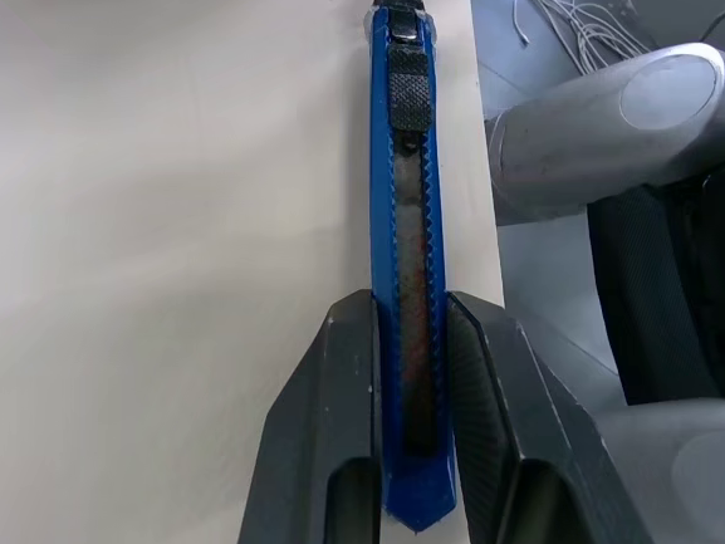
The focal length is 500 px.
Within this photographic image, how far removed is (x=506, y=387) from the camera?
0.066 meters

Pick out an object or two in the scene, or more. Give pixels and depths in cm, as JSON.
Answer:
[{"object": "blue cutter", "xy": [405, 225], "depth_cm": 10.2}]

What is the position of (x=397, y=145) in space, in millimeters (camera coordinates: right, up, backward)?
(7, 27, -106)

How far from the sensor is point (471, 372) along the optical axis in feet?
0.245

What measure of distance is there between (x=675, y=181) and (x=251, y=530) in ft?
1.194

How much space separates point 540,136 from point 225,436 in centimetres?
32.5

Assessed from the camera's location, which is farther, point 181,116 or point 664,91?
point 664,91

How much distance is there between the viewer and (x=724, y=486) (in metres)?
0.234

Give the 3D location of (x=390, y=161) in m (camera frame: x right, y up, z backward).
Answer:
(0.006, 0.023, -0.104)

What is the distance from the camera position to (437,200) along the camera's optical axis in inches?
4.09

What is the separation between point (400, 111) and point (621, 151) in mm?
265

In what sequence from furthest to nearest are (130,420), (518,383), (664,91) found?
(664,91) > (130,420) > (518,383)

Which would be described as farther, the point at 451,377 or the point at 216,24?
the point at 216,24

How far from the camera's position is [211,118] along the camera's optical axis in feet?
0.379

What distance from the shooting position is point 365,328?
77 millimetres

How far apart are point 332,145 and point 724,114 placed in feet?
0.932

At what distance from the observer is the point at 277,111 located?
0.390 feet

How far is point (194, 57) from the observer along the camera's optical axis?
0.392 ft
